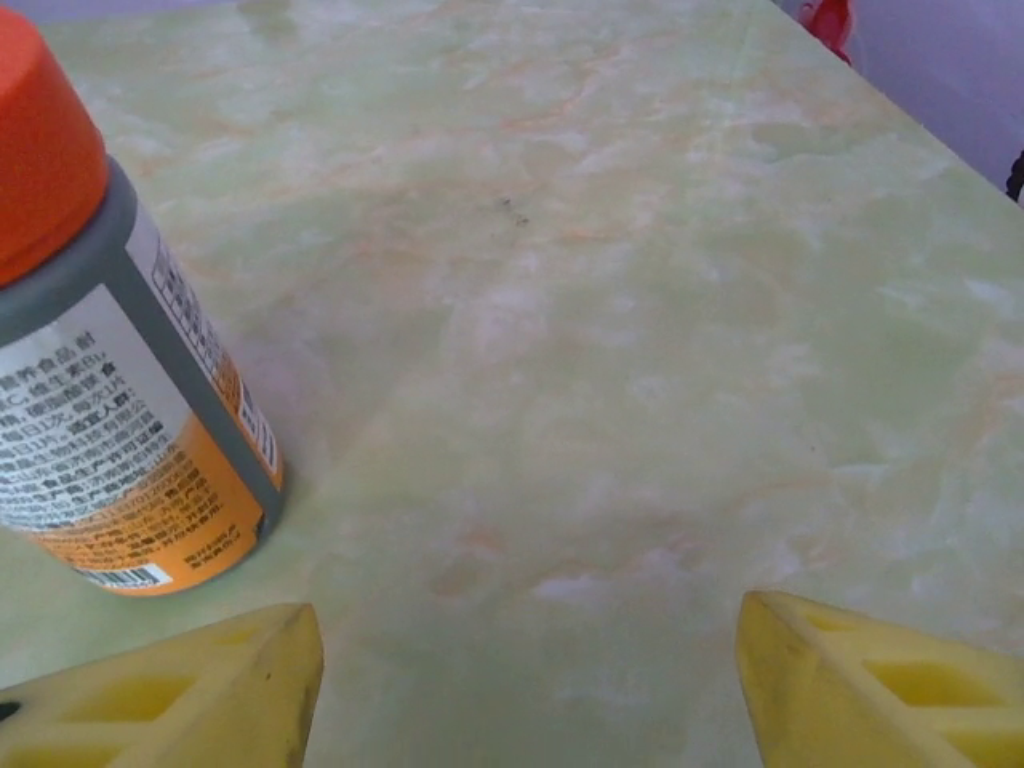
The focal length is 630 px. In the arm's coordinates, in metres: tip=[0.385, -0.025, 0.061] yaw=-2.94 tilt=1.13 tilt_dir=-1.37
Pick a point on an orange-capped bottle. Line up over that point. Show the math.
Orange-capped bottle: at (130, 354)
Where the gripper would land: (529, 706)
Gap right in the image ≈ -0.062 m
Gap up in the image ≈ 0.036 m
Image right, in the arm's axes = (cos(yaw), sin(yaw)) = (cos(-2.94), sin(-2.94)) = (-0.980, -0.200)
Image up, in the arm's axes = (-sin(yaw), cos(yaw)) = (0.200, -0.980)
Move = gap right × image right + gap up × image up = -0.062 × (-0.980, -0.200) + 0.036 × (0.200, -0.980) = (0.068, -0.023) m
New position = tip + move = (0.385, -0.025) + (0.068, -0.023) = (0.453, -0.048) m
Distance to move = √(0.068² + (-0.023)²) = 0.072 m
Lined up before the move (within 0.02 m)? 0.072 ≥ 0.02, so no
